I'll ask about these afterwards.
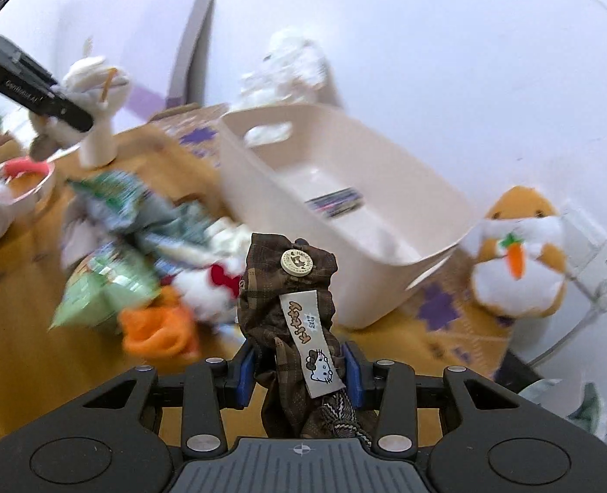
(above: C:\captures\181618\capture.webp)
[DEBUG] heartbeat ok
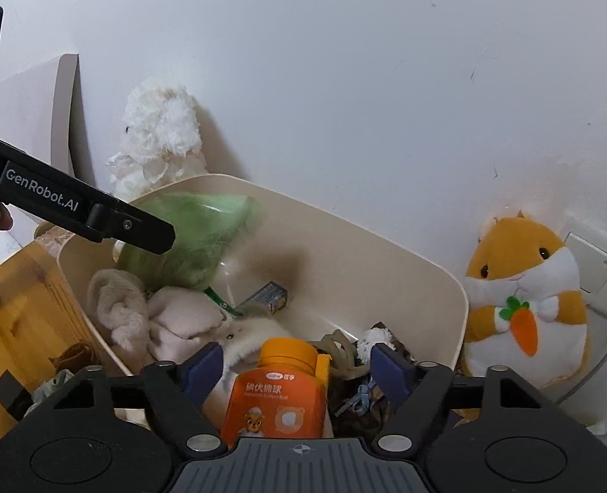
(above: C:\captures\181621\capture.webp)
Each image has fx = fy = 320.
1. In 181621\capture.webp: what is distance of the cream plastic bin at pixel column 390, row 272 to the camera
10.2 inches
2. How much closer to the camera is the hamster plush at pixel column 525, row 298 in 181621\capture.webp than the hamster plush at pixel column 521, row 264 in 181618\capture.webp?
4.0 inches
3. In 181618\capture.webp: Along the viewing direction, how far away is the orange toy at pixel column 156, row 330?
8.7 inches
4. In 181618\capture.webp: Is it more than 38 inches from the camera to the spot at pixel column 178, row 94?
no
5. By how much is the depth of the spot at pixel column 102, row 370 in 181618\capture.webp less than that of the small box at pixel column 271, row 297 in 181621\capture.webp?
3.3 inches
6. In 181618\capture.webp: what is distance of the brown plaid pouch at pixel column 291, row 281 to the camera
4.9 inches
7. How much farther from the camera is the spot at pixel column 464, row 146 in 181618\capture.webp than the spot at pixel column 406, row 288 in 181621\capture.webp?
5.9 inches
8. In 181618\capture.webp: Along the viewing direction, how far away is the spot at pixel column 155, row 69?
26.0 inches
